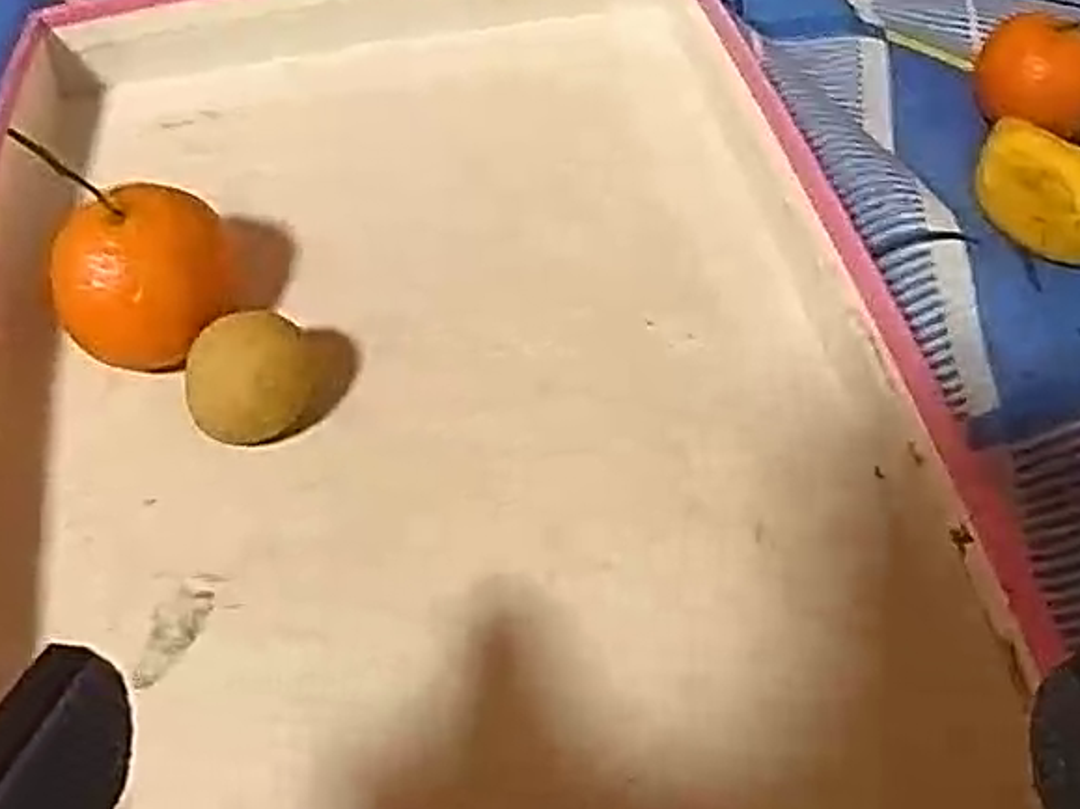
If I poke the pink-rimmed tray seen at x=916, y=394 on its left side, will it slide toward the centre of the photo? no
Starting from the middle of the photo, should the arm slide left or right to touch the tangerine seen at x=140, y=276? left
